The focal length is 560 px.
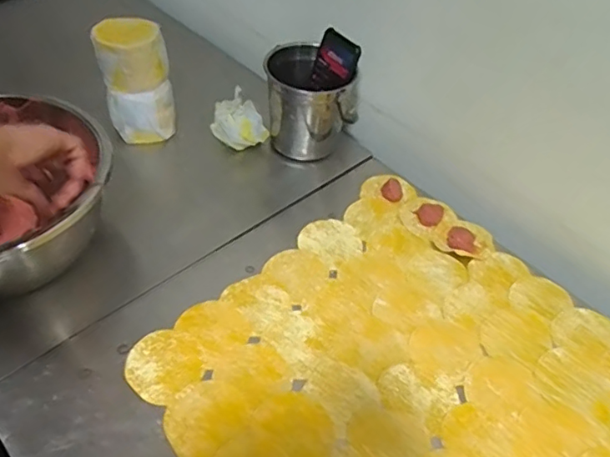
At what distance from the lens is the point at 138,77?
2.623 ft

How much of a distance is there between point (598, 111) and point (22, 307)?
2.745 feet

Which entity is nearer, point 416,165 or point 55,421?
point 55,421

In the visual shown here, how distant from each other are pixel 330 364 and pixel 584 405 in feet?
0.916

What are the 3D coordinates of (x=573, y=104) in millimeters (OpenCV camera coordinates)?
(409, -188, 850)

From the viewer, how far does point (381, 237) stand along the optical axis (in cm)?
75.5

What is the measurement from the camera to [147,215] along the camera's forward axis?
30.26 inches

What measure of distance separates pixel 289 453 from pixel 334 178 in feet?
1.374

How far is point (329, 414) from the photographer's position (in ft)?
1.922

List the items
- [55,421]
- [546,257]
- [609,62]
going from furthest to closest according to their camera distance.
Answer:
[546,257] > [609,62] > [55,421]

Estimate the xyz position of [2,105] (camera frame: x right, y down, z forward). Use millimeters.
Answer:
(-383, -156, 706)

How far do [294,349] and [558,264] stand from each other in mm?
500

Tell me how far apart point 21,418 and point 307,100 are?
520 mm

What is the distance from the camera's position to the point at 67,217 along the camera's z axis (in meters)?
0.588

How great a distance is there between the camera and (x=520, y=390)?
2.015ft

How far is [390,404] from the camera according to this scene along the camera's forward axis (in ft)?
1.958

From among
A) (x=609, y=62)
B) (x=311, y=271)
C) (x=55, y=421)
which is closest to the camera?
(x=55, y=421)

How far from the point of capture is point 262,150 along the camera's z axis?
0.881 m

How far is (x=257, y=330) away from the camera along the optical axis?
64.3 cm

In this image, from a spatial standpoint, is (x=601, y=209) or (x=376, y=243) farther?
(x=601, y=209)

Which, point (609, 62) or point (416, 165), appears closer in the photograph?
point (609, 62)

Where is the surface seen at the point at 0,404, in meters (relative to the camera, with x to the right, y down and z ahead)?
(-0.303, 0.175, 0.555)
